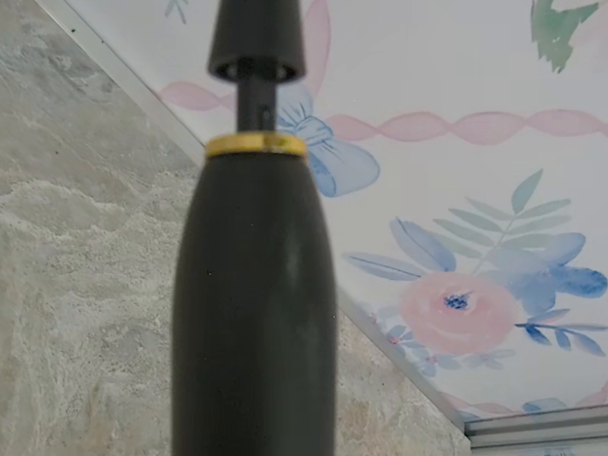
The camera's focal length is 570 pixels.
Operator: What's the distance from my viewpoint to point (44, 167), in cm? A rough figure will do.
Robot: 36 cm
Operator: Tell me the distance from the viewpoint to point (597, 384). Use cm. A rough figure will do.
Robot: 65 cm
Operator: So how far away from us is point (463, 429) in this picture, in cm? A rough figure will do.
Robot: 75 cm
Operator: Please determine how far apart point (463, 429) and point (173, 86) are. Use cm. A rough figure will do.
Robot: 55 cm
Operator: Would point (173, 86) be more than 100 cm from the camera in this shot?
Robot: No
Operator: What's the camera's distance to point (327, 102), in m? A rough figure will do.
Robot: 0.47 m
